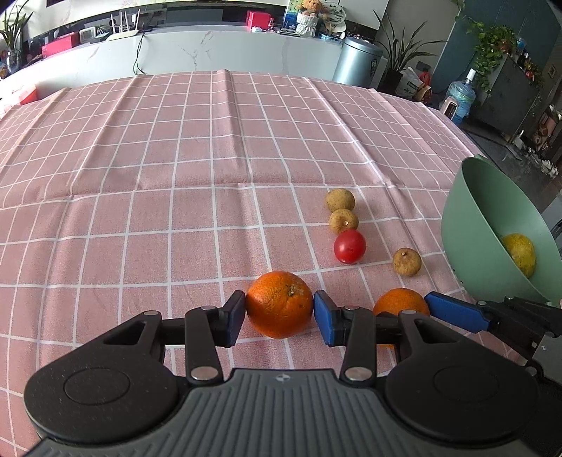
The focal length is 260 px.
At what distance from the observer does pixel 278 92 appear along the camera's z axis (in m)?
0.406

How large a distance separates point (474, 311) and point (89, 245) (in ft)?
0.968

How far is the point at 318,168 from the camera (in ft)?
0.943

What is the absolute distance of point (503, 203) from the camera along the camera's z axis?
0.881ft

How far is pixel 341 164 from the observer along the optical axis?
0.305 metres

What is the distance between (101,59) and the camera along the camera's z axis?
101.7 cm

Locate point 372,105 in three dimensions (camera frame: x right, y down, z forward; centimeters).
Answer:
(18.3, -26.2, 46.5)

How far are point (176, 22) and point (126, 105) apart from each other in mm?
1537

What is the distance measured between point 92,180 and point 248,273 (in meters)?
0.195

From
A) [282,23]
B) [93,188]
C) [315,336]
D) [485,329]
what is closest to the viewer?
[485,329]

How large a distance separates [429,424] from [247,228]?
19.8cm

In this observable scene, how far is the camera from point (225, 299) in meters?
0.180

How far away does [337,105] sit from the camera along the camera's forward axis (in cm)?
42.0

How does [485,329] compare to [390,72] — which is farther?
[390,72]

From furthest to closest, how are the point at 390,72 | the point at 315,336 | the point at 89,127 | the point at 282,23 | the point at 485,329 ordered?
the point at 390,72 → the point at 282,23 → the point at 89,127 → the point at 315,336 → the point at 485,329

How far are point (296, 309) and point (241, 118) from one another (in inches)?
11.26

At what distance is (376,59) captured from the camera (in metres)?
1.270

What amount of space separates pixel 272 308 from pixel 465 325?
13.3cm

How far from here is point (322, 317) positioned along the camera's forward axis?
0.120 m

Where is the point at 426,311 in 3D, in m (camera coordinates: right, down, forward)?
(0.103, 0.055, 0.160)

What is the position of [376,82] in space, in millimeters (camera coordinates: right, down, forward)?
(712, -1152, 1649)

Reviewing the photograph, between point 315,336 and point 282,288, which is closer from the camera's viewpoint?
point 282,288

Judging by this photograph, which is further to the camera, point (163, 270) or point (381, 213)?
point (381, 213)
